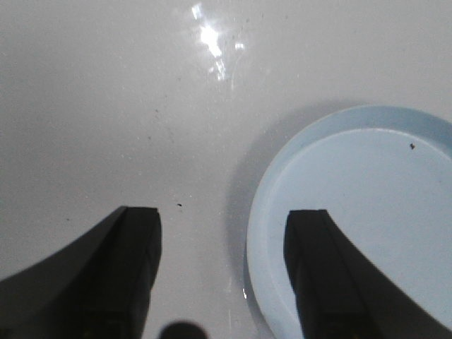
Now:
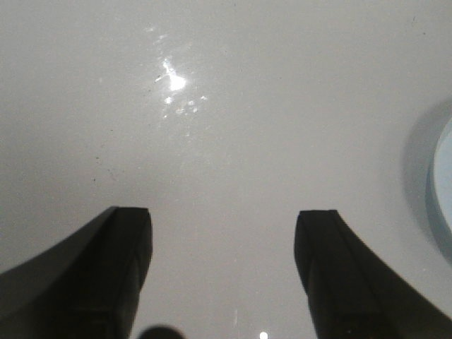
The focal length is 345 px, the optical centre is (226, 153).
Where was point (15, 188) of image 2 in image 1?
[40, 122]
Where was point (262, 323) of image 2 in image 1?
out of view
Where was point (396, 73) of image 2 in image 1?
out of view
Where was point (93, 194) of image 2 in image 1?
[140, 149]
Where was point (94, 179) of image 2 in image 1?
[143, 130]
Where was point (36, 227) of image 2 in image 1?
[63, 178]
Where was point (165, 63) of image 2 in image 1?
out of view
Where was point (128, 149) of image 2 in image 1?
[191, 98]
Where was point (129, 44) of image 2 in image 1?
out of view
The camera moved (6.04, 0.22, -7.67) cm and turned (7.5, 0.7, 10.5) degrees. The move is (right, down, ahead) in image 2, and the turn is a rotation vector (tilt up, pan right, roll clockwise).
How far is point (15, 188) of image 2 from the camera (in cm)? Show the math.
In image 1: (40, 122)
Lens distortion: small
Corrected for the turn = (40, 122) rotated by (-7.5, -0.7, -10.5) degrees = (35, 202)
Parallax in x = 35 - 15 = 20 px
Pixels from centre = 35 - 226 = -191 px
Depth = (focal length × move right - pixels from centre × move ahead) / parallax = (345 × 6.04 - (-191) × (-7.67)) / 20 = (2083.8 - 1464.97) / 20 = 618.83 / 20 = 30.9 cm
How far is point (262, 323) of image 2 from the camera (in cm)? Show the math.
In image 1: out of view, so can't triangulate
Depth ≈ 28.2 cm
